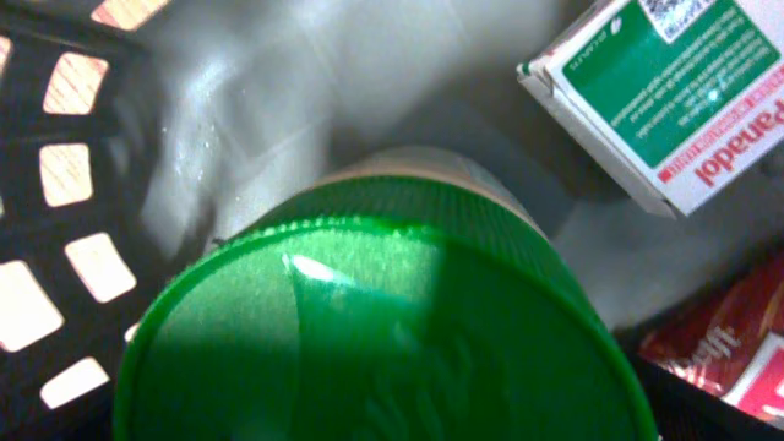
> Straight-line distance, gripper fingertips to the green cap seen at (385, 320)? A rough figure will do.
5 cm
